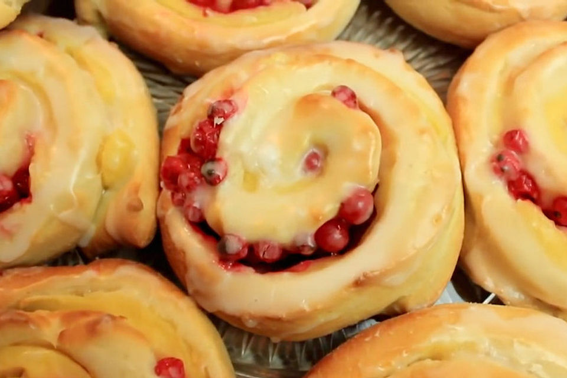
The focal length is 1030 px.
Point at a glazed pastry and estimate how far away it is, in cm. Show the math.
Location: (311, 191)
Opposite edges: (157, 209), (458, 169)
Apparent span = √((458 - 157)² + (209 - 169)²) = 304 px
Physical span ≈ 8.4 cm
Distance from the camera = focal length × physical span / apparent span = 1030 × 8.4 / 304 = 28.5 cm
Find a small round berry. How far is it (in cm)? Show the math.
Location: (205, 139)
Opposite edges: (204, 158), (206, 119)
Apparent span = √((206 - 204)² + (158 - 119)²) = 39 px
Physical span ≈ 1.1 cm
Distance from the camera = focal length × physical span / apparent span = 1030 × 1.1 / 39 = 29.1 cm
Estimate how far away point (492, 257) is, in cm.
30.4
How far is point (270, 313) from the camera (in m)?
0.281
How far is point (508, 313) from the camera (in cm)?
28.7
